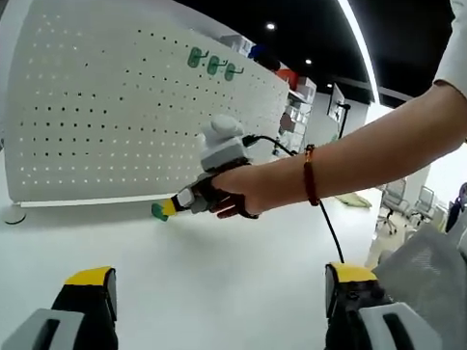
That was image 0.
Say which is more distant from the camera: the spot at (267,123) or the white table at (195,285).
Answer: the spot at (267,123)
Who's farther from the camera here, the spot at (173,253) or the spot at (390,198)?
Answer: the spot at (390,198)
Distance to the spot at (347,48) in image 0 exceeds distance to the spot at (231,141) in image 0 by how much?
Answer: 2594 millimeters
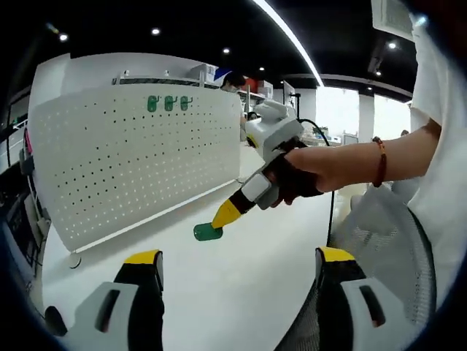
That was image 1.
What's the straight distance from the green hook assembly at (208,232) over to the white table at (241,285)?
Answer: 119 millimeters
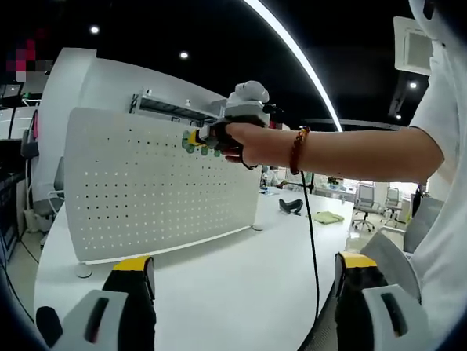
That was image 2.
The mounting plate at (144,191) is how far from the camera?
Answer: 376 millimeters
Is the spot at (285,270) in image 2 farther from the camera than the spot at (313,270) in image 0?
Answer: yes
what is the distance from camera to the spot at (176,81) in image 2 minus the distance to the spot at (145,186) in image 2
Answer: 2337 millimeters
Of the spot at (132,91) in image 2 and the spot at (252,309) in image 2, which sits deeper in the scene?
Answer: the spot at (132,91) in image 2
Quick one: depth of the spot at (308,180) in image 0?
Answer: 227 millimeters
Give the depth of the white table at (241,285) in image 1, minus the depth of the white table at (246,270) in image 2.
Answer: -177 millimeters
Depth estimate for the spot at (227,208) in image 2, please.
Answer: 609 millimeters
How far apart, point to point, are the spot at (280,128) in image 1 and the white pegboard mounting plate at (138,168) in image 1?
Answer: 347 millimeters
